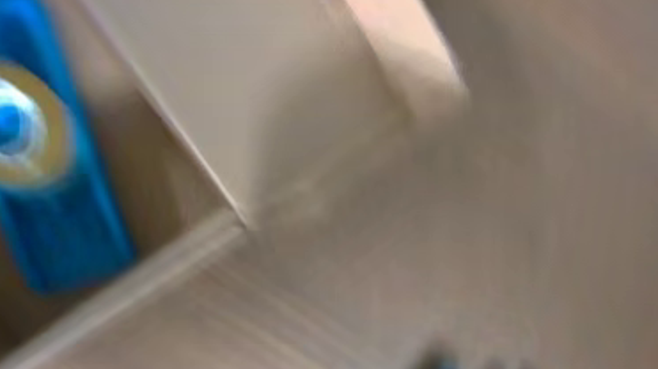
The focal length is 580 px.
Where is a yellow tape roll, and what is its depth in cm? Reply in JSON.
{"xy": [4, 133], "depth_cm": 27.0}
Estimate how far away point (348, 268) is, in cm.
35.9
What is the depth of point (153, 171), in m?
0.323
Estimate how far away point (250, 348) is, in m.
0.344
